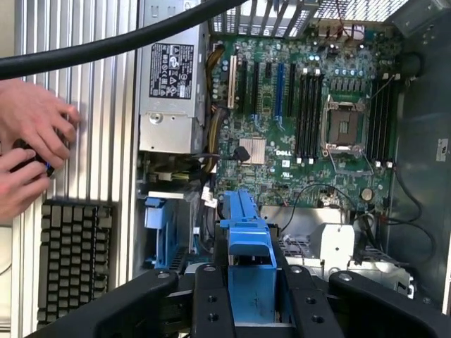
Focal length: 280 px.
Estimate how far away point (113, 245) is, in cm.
50.8
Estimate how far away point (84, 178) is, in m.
0.51
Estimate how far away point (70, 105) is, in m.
0.48
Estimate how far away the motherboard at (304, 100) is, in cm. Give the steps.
Physical size ~ 26.9 cm
Edges: (301, 189), (308, 33)
Size in pixels = sqrt((308 - 301)**2 + (189 - 33)**2) = 156 px
Distance from the camera = focal length * physical size / size in pixels = 280 * 26.9 / 156 = 48.3 cm
